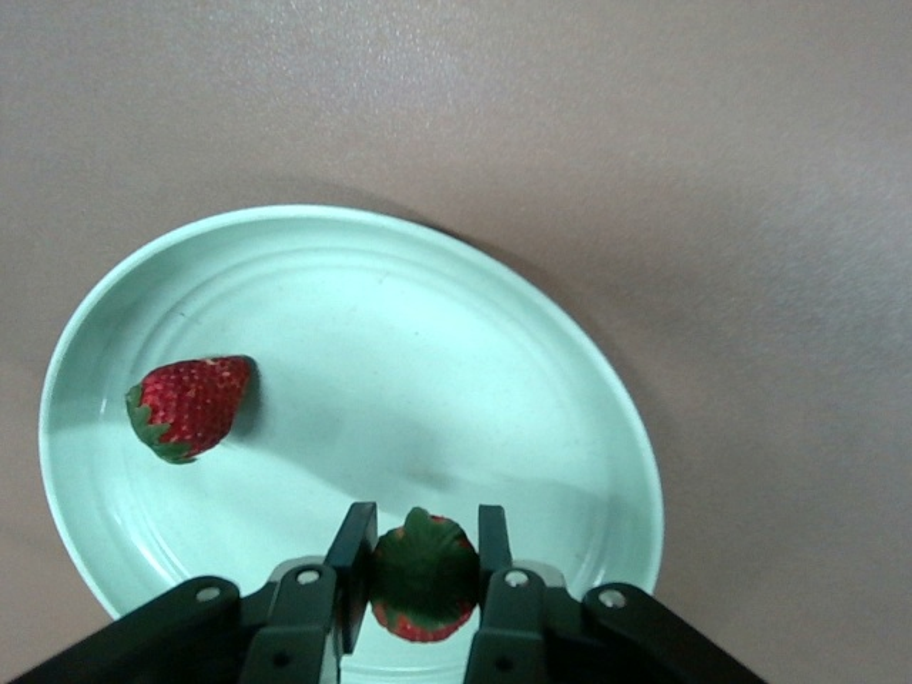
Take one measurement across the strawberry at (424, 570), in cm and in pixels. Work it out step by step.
True size ≈ 3.1 cm
Opposite edges: (424, 510), (424, 641)
Apparent size = 641 − 510 = 131 px
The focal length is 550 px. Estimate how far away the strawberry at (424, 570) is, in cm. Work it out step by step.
Depth = focal length × true size ÷ apparent size = 550 × 3.1 ÷ 131 = 13.0 cm
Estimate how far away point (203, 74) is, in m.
0.156
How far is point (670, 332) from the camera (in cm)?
16.3
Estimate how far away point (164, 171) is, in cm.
16.6
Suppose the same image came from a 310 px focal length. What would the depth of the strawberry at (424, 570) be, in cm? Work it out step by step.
Depth = focal length × true size ÷ apparent size = 310 × 3.1 ÷ 131 = 7.3 cm
